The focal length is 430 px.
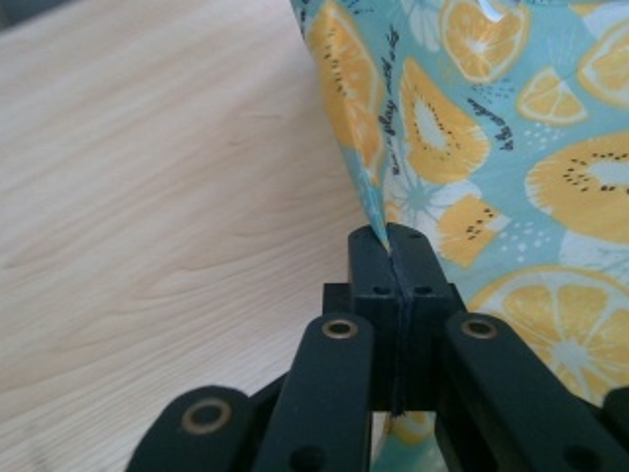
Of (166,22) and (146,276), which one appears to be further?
(166,22)

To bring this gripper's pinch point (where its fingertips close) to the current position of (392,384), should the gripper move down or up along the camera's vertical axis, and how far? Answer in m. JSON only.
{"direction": "down", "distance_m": 0.022}

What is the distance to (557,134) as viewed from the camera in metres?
0.19

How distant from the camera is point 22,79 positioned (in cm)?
28.1

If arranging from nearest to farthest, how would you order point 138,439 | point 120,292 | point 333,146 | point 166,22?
point 138,439
point 120,292
point 333,146
point 166,22

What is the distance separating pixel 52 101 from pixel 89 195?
0.08m

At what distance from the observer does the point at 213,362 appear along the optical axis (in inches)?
7.14

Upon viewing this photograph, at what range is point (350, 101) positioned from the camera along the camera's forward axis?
0.12 metres

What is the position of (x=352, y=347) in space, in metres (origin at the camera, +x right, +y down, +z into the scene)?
(0.006, 0.018, 0.067)

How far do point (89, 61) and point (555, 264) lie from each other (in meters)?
0.29

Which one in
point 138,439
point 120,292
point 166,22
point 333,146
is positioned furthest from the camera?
point 166,22

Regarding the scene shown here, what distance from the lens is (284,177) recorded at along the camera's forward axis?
22.0 centimetres

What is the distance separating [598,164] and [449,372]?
0.17 m

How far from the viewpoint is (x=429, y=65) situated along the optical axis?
193 mm

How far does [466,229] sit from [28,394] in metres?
0.20

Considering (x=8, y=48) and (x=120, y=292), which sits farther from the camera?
(x=8, y=48)

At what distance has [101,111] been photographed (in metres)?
0.26

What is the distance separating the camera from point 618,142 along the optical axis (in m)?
0.19

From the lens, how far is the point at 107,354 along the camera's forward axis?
7.46 inches

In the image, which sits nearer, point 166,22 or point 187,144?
point 187,144

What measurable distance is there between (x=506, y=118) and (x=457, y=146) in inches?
1.16

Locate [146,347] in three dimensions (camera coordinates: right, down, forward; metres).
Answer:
(-0.072, 0.048, 0.188)

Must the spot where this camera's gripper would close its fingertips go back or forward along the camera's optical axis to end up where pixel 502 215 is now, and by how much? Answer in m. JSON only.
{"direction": "forward", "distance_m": 0.068}

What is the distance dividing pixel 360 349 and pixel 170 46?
0.27 metres

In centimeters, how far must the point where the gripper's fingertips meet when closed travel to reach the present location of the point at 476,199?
9.5

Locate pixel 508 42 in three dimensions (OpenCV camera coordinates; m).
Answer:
(0.096, -0.096, 0.204)

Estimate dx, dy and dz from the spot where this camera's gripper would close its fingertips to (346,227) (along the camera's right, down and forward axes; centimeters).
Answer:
(-0.1, -1.2, 9.0)
